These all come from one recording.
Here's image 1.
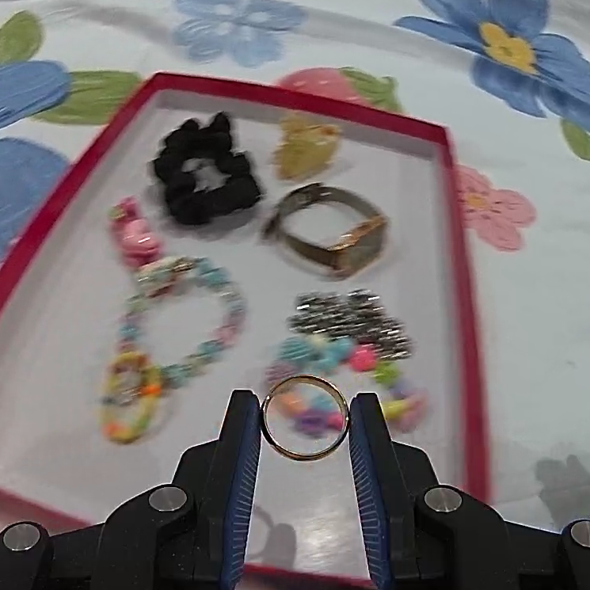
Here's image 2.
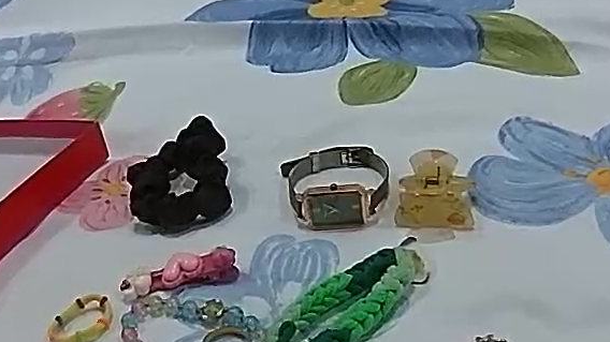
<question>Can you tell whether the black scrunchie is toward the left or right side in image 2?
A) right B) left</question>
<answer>B</answer>
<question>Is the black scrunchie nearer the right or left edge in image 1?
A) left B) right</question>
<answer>A</answer>
